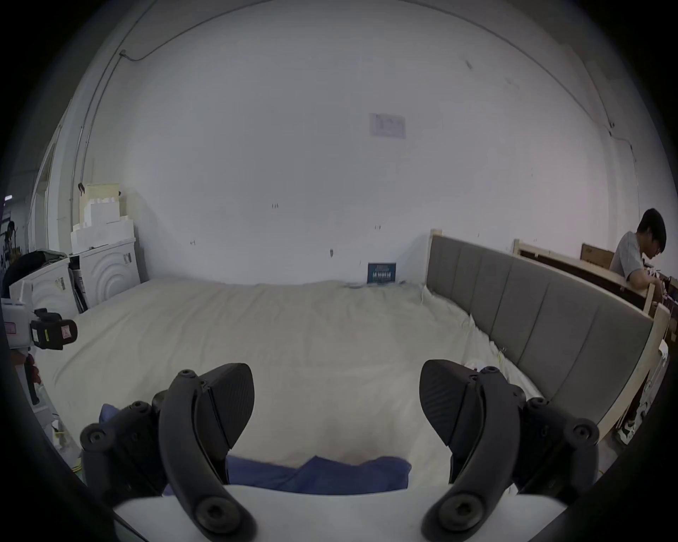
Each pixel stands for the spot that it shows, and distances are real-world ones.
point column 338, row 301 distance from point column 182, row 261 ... 1.200 m
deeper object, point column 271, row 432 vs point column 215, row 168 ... Point column 215, row 168
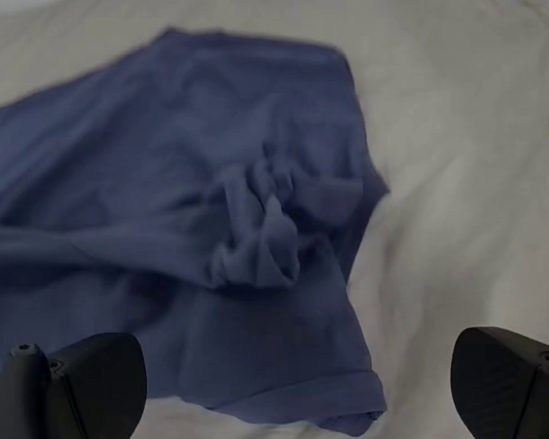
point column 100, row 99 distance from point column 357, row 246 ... 0.267 m
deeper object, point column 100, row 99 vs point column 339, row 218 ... Point column 100, row 99
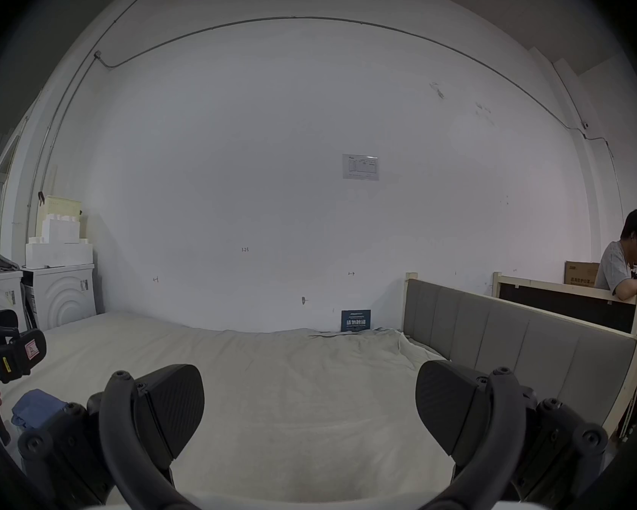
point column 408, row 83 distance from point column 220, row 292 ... 2.009 m
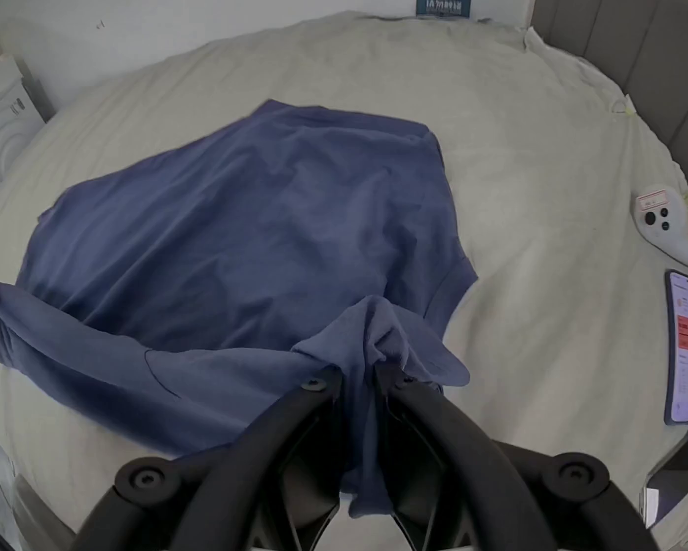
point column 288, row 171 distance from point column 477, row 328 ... 0.206 m
